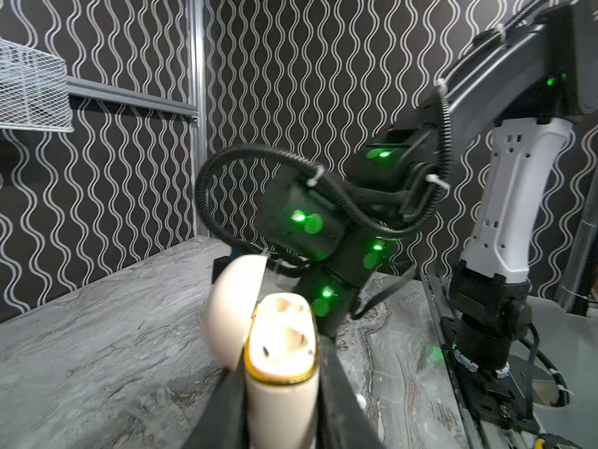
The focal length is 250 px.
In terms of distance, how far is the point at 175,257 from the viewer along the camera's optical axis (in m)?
0.695

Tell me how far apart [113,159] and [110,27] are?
28.1cm

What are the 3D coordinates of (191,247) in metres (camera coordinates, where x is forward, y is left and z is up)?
(0.771, 0.338, -0.064)

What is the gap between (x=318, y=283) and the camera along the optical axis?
0.234m

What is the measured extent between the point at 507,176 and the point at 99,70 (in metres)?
0.795

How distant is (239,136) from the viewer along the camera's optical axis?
793 millimetres

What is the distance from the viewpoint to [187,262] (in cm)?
66.9

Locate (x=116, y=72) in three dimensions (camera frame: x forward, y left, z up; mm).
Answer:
(567, 444, 345)

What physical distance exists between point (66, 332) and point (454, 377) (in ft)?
2.012

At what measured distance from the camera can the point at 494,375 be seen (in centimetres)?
38.3

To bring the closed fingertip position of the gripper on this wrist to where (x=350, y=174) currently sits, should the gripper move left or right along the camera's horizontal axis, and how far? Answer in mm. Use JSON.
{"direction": "right", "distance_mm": 59}

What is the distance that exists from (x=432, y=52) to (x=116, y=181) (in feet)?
2.667

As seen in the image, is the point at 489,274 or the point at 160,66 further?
the point at 160,66

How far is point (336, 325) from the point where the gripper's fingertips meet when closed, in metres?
0.156

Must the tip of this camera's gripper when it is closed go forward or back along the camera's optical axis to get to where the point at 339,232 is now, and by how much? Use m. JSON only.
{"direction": "forward", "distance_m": 0.110}

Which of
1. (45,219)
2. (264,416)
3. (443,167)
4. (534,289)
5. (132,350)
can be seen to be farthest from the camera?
(534,289)

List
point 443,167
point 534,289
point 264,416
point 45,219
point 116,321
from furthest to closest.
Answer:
point 534,289 → point 45,219 → point 116,321 → point 443,167 → point 264,416

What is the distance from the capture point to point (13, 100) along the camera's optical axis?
0.317m

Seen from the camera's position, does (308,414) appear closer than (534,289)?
Yes

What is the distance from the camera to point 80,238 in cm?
54.7

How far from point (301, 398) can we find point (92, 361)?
1.458ft

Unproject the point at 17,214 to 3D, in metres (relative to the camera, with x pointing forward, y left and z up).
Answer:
(0.441, 0.527, 0.016)

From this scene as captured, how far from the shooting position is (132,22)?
1.903ft

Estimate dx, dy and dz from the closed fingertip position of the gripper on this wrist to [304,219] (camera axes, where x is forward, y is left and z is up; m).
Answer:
(0.092, -0.010, 0.049)

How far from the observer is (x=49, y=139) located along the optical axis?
1.532 feet

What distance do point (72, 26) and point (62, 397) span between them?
2.067ft

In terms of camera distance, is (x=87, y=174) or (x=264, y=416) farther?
(x=87, y=174)
